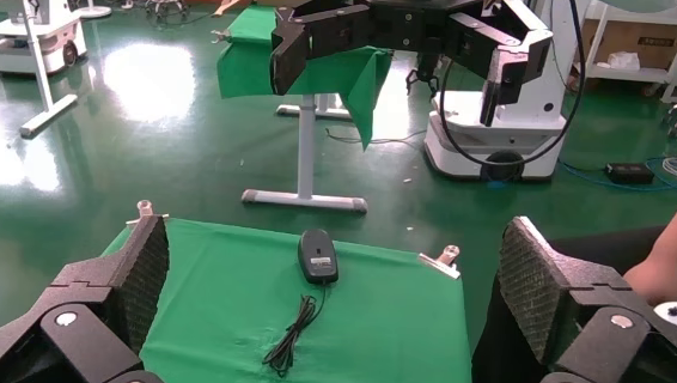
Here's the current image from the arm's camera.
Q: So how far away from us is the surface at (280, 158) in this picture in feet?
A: 9.2
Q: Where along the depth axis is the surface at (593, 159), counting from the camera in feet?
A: 10.0
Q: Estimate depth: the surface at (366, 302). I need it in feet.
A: 2.7
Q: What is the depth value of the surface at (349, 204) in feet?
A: 7.9
